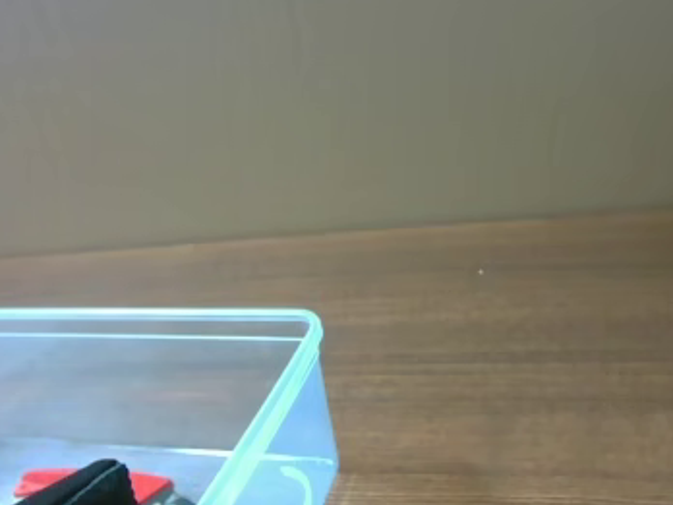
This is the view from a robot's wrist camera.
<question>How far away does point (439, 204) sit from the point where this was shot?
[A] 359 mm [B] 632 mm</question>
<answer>B</answer>
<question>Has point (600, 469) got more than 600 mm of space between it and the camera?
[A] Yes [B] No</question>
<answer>B</answer>
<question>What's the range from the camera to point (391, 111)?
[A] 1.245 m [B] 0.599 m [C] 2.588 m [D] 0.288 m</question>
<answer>B</answer>
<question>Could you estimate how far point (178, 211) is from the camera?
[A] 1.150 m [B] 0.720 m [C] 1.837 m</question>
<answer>B</answer>
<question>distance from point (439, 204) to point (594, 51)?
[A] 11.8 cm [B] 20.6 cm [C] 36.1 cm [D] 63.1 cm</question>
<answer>B</answer>
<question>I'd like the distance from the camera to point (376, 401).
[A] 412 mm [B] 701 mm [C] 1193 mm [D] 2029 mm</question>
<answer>A</answer>
